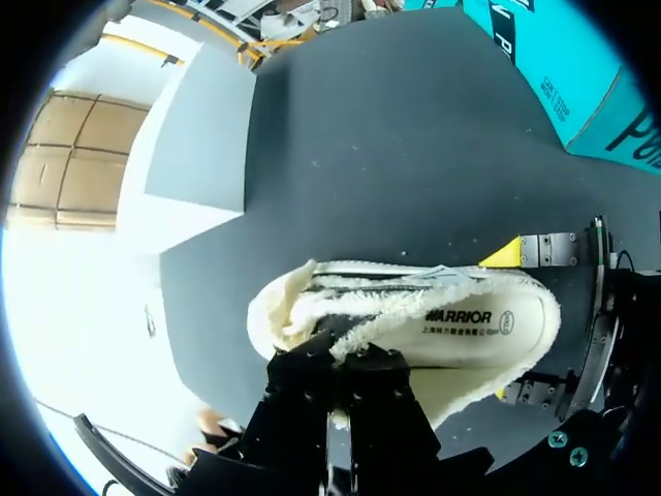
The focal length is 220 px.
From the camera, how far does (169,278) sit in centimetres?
39.1

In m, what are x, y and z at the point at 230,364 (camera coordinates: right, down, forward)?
(-0.173, 0.171, 0.283)

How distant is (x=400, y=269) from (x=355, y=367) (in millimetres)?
97

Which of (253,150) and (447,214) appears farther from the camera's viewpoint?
(253,150)

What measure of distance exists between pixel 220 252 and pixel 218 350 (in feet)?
0.540

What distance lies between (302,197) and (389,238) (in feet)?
0.340

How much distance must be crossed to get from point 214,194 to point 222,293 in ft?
0.477

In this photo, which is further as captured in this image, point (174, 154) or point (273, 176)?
point (273, 176)

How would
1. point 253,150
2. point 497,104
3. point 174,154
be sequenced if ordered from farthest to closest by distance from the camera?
point 253,150 → point 174,154 → point 497,104

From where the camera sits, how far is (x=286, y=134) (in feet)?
0.785

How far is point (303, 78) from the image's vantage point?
0.769 ft

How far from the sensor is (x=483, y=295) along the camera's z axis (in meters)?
0.129

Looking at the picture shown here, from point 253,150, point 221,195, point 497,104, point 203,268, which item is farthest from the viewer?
point 203,268

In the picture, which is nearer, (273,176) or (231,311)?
(273,176)

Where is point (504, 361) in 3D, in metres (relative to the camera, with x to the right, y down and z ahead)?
(0.118, 0.075, 0.110)

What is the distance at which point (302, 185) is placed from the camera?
0.225 metres

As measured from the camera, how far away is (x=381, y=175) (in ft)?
0.615

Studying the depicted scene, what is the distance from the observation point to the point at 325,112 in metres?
0.215

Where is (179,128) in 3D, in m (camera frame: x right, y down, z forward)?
(-0.186, -0.147, 0.167)

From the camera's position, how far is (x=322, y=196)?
214 mm

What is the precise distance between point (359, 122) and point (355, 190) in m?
0.079

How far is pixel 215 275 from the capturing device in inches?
11.60

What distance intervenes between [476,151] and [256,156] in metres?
0.263
